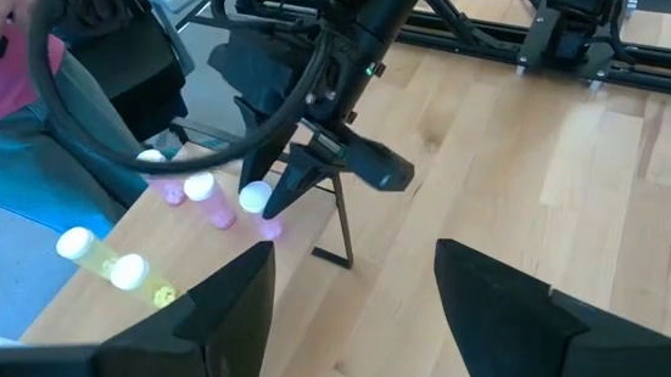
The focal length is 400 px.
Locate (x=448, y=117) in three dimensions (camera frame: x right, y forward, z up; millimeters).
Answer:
(173, 610, 109)

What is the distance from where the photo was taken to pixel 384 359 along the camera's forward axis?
427 mm

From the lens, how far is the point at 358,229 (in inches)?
20.56

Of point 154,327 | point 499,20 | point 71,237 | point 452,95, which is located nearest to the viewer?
point 154,327

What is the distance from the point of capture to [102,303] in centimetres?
34.7

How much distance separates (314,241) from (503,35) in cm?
53.9

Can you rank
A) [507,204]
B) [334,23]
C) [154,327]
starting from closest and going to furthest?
[154,327] < [334,23] < [507,204]

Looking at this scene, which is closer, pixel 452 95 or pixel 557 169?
pixel 557 169

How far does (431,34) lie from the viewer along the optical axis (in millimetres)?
702

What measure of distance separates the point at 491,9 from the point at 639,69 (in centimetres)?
27.1

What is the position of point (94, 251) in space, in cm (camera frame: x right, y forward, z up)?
(-20.3, 32.3, -5.3)

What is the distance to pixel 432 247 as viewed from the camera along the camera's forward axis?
0.493m

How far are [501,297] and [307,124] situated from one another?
224 mm

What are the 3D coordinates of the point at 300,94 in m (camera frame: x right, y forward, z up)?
(-0.020, 0.223, 0.053)

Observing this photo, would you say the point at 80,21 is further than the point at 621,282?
Yes

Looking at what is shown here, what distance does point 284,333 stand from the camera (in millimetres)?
457

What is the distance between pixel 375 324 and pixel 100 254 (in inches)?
11.51

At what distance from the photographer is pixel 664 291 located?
42.8 centimetres

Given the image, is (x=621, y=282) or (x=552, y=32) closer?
(x=621, y=282)

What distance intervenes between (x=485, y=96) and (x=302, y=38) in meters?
0.445

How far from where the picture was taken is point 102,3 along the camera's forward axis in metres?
1.183

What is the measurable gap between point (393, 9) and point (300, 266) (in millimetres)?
217

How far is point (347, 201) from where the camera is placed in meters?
0.549
